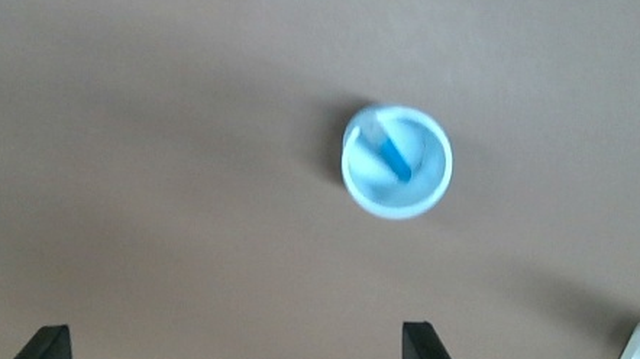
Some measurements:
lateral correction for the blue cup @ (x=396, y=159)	right
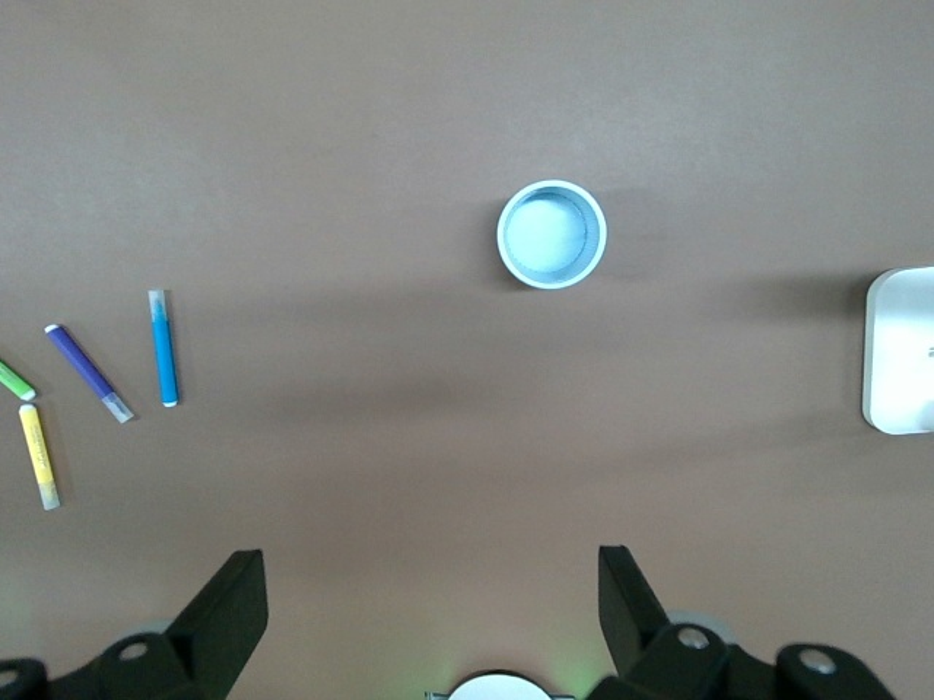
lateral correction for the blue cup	right
